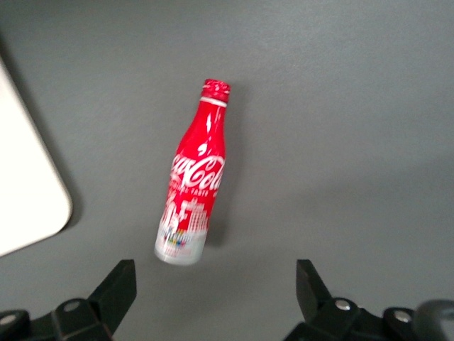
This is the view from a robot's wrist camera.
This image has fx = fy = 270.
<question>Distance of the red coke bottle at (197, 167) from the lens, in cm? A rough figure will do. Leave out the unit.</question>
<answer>26</answer>
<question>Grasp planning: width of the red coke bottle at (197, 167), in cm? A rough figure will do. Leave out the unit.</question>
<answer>5</answer>
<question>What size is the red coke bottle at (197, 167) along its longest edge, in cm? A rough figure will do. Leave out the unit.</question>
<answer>19</answer>
